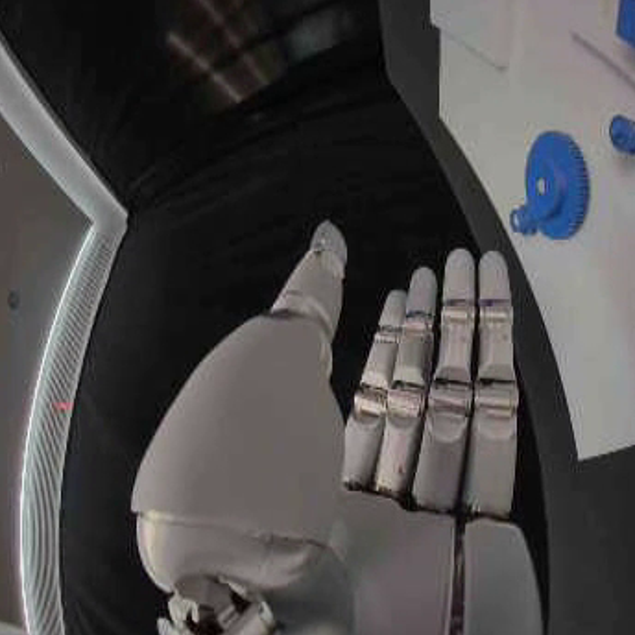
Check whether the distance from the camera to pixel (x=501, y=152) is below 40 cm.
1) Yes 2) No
1
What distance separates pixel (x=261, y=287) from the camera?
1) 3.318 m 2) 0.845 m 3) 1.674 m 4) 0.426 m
2
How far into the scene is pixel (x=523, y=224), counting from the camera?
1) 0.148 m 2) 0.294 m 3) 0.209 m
1
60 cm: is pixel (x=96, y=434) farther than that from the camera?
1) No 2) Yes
2
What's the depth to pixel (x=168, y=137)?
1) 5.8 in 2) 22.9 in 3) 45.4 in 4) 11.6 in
3
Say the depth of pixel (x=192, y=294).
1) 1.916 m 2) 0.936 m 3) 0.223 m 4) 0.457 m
2
